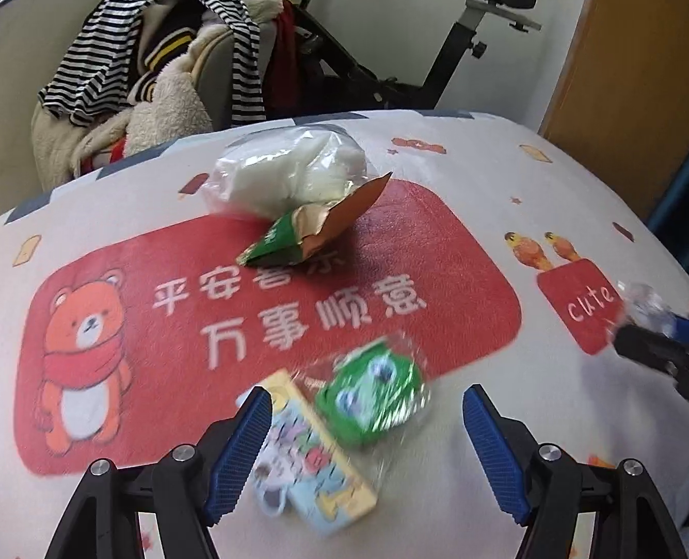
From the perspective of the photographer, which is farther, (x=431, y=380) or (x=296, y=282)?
(x=296, y=282)

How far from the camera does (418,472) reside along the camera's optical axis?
0.421 ft

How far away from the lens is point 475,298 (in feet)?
0.645

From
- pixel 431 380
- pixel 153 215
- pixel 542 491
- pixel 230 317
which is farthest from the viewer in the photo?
pixel 153 215

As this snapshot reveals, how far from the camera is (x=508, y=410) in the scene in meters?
0.148

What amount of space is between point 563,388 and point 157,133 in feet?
1.963

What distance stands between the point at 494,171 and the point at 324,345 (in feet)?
0.899

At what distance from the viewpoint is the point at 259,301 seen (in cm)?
18.9

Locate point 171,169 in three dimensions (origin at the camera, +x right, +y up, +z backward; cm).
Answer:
(-18.5, 12.0, -29.0)

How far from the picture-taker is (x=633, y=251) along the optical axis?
0.831 feet

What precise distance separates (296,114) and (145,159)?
0.632m

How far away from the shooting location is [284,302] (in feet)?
0.618

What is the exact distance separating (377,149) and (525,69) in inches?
35.79

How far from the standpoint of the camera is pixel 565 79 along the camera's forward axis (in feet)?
1.224

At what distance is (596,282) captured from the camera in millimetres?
214

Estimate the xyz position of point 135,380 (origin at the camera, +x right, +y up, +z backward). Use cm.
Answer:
(-12.3, -5.5, -14.9)

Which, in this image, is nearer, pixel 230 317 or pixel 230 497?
pixel 230 497

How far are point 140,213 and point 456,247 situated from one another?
27.2 centimetres

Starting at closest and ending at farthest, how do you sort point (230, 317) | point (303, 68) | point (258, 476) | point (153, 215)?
1. point (258, 476)
2. point (230, 317)
3. point (153, 215)
4. point (303, 68)

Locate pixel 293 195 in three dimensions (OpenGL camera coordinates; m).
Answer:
(-0.031, 0.052, -0.189)

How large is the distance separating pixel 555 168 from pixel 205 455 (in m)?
0.471

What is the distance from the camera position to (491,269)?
8.44 inches

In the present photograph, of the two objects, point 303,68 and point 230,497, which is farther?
point 303,68
